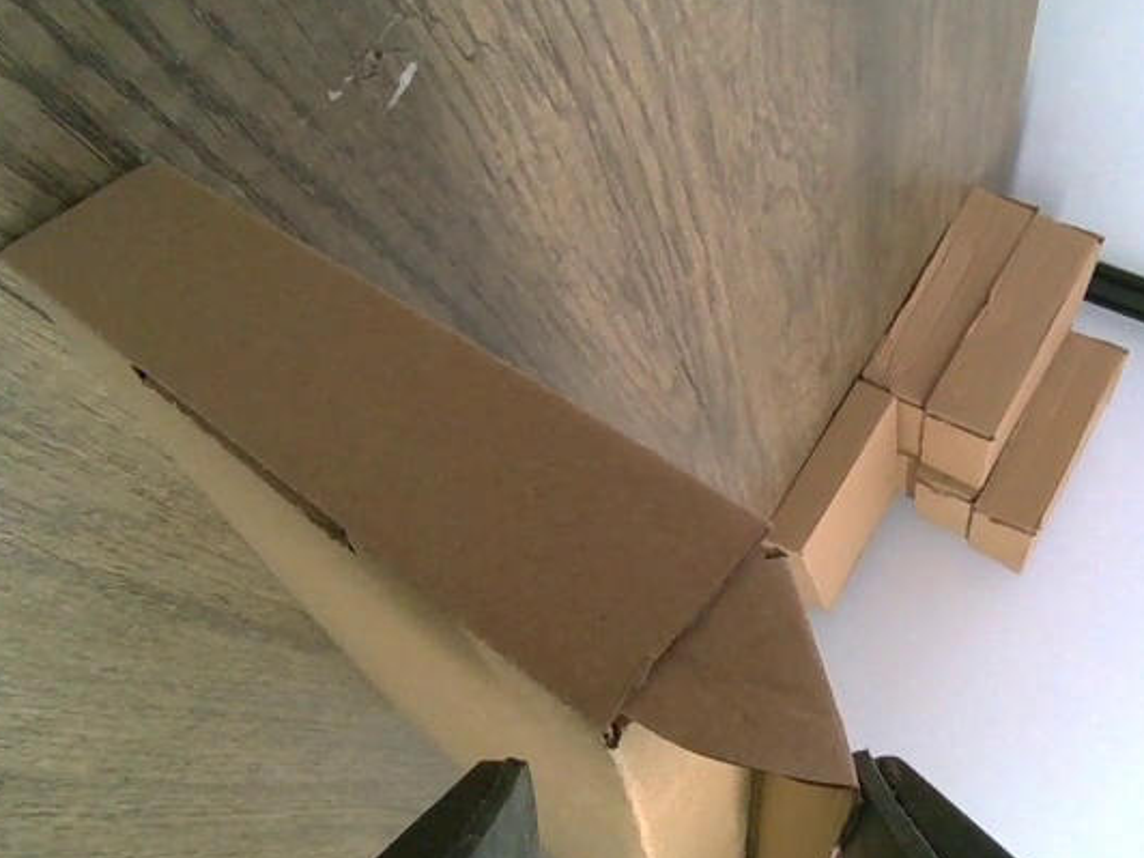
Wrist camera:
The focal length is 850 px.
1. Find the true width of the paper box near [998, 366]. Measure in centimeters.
6.2
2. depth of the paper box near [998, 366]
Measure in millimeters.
598
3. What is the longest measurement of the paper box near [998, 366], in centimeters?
20.5
